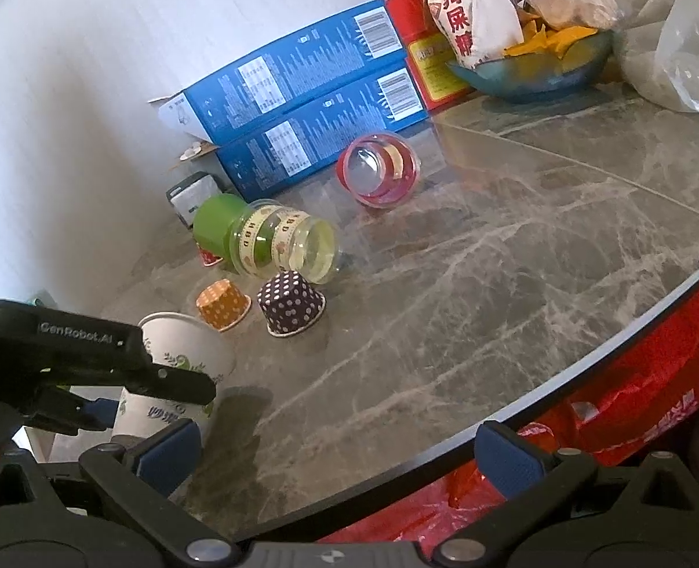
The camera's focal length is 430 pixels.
Q: farther from camera: the spot at pixel (x=502, y=65) or the spot at pixel (x=297, y=139)?
[1] the spot at pixel (x=502, y=65)
[2] the spot at pixel (x=297, y=139)
A: 2
Q: Is the spot at pixel (x=666, y=213) less than 0.1 m out from the lens?
[1] Yes
[2] No
A: 2
Q: Which has the lower depth value, the spot at pixel (x=132, y=312) or the spot at pixel (x=125, y=97)?
[1] the spot at pixel (x=125, y=97)
[2] the spot at pixel (x=132, y=312)
A: 2
Q: which is nearer, the spot at pixel (x=182, y=63) or the spot at pixel (x=233, y=299)
[1] the spot at pixel (x=233, y=299)
[2] the spot at pixel (x=182, y=63)
A: 1
Q: If you stretched a string from the spot at pixel (x=125, y=97) straight to the spot at pixel (x=182, y=63), how long would it be?
[1] 0.239 m
[2] 0.131 m
A: 2
Q: From the spot at pixel (x=132, y=312), how far is the spot at pixel (x=666, y=213)?
[1] 0.299 m
[2] 0.597 m
[3] 2.378 m
[4] 1.192 m
A: 2
